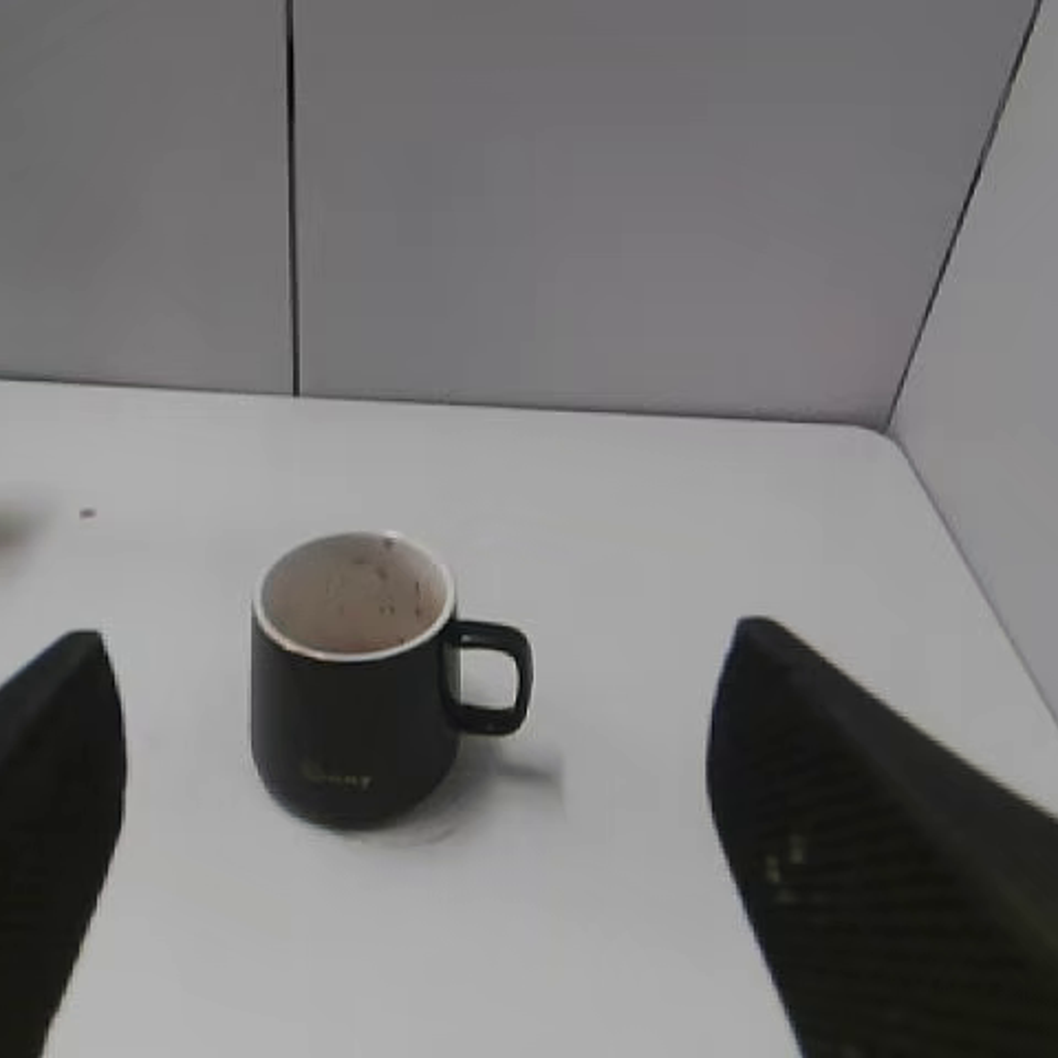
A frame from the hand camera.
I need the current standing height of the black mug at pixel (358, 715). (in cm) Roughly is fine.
Approximately 8 cm

